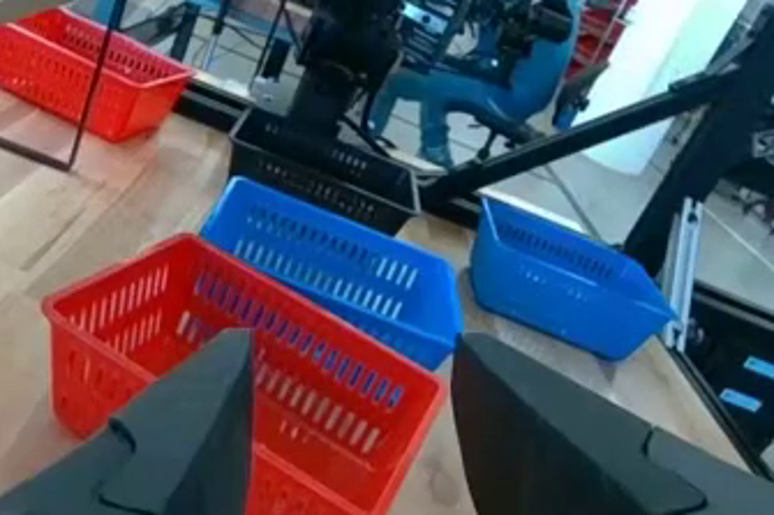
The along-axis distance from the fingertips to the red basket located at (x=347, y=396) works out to 0.220 m.
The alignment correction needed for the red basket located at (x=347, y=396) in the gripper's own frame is 0.013 m right and 0.142 m down.
